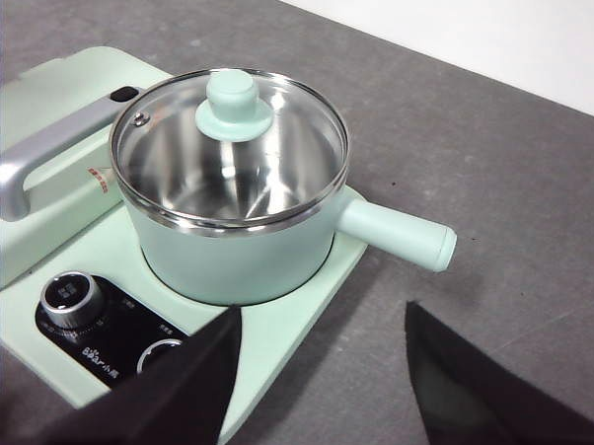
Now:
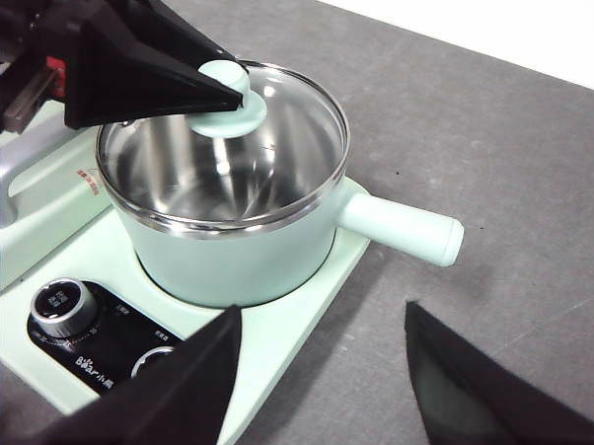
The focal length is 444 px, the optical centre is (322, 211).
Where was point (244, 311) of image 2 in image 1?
[244, 310]
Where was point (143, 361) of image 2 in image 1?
[149, 352]
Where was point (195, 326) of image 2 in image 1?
[198, 321]
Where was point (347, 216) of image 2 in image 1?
[346, 221]
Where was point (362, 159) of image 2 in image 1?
[360, 169]
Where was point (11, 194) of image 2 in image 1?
[25, 188]
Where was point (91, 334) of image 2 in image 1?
[97, 326]
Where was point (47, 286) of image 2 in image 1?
[57, 278]
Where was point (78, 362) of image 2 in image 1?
[84, 352]
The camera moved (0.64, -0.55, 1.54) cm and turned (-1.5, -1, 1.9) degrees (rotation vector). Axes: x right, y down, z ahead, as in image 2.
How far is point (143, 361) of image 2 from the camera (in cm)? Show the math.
In image 1: (149, 352)
Lens distortion: small
With the camera's turn undone = (149, 352) rotated by (1.5, 1, -1.9) degrees = (164, 344)
Shift in x = 164 - 143 = 21 px
Pixels from centre = 164 - 322 = -158 px
Depth = (focal length * move right - pixels from centre * move ahead) / shift = (444 * 0.64 - (-158) * 1.54) / 21 = (284.16 - (-243.32)) / 21 = 527.48 / 21 = 25.1 cm
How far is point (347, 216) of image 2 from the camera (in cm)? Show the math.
In image 1: (346, 221)
Lens distortion: small
With the camera's turn undone = (346, 221) rotated by (1.5, 1, -1.9) degrees = (354, 208)
Shift in y = 208 - 216 = -8 px, too small to triangulate
Depth by eye ~ 28.8 cm
